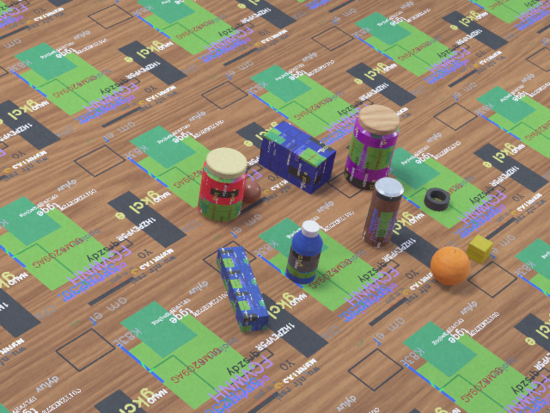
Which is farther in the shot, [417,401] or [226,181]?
[226,181]

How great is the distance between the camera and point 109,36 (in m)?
3.032

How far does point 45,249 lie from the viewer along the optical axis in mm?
2520

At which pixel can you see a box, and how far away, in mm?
(242, 289), 2466 mm

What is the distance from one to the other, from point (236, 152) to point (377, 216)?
282 mm

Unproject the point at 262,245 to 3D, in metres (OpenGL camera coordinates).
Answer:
(-0.023, -0.072, -2.611)

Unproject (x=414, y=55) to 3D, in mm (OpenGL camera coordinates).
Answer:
(308, 333, -3150)

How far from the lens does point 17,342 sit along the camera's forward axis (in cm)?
234.5

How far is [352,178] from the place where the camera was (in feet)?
9.061

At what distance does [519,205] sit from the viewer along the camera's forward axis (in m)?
2.810

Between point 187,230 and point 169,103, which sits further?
point 169,103

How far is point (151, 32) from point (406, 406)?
43.53 inches

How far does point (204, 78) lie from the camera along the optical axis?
296.9 centimetres

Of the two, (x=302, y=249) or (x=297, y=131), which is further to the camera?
(x=297, y=131)

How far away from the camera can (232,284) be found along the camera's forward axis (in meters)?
2.472

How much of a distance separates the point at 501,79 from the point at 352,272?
75.6cm

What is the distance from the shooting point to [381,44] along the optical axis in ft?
10.378

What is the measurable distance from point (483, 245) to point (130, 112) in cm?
75.1
